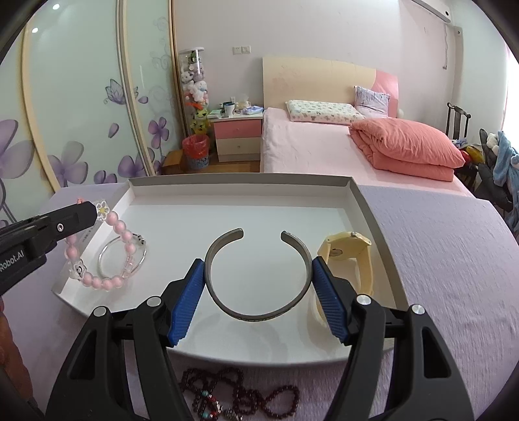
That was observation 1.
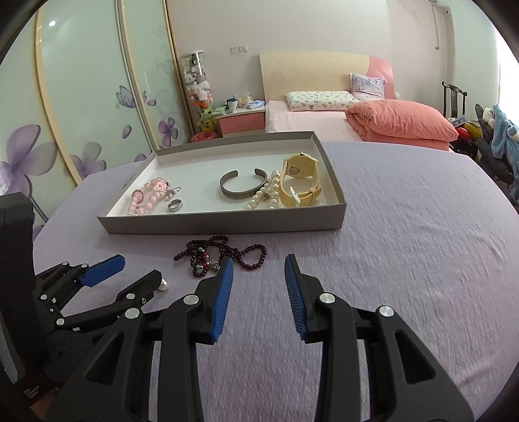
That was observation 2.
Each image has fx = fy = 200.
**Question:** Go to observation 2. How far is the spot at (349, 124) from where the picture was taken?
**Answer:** 121.6 cm

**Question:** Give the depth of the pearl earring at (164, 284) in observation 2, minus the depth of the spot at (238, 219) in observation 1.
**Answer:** -6.4 cm

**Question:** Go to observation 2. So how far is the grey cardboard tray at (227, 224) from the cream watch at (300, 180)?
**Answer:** 12.4 cm

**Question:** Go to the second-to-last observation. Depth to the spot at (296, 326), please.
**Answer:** 13.2 cm

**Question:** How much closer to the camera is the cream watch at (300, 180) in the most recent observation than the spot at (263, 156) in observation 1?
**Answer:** 81.3 cm

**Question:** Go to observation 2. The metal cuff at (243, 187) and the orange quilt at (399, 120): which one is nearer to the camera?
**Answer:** the metal cuff

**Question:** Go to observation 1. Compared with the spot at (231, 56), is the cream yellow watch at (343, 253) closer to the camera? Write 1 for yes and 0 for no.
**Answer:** 1

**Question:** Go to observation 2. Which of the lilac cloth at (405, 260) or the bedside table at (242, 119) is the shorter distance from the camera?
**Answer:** the lilac cloth

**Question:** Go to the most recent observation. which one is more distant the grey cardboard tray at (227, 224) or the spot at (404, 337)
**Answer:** the grey cardboard tray at (227, 224)

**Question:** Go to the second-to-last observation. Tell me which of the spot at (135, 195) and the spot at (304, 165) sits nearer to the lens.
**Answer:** the spot at (135, 195)

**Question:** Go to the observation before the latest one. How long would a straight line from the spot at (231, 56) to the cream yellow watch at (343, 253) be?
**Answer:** 201.4 cm

